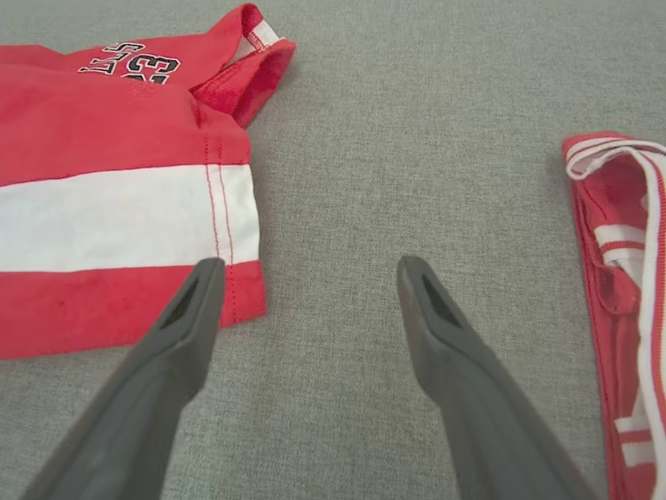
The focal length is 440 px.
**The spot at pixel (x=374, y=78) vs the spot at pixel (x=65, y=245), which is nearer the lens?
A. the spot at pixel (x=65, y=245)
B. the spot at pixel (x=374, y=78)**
A

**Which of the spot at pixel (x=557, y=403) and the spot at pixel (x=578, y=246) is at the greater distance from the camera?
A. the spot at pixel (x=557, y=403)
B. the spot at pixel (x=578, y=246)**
B

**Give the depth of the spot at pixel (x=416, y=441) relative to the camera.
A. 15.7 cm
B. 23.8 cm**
A

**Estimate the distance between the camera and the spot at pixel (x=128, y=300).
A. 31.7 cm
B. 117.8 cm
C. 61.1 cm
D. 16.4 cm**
D

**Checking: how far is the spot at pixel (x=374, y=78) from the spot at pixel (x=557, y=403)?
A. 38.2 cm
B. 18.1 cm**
B

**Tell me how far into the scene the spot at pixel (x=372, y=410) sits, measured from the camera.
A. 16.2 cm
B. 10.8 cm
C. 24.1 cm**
A

